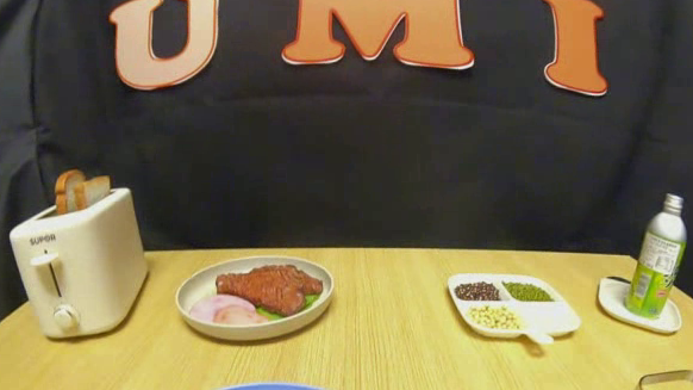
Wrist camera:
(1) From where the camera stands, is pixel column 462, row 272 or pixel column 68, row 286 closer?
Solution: Pixel column 68, row 286
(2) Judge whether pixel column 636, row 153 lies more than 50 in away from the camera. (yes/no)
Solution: No
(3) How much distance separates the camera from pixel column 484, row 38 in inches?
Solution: Roughly 27.1 in
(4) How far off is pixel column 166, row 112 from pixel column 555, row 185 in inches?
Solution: Roughly 32.0 in
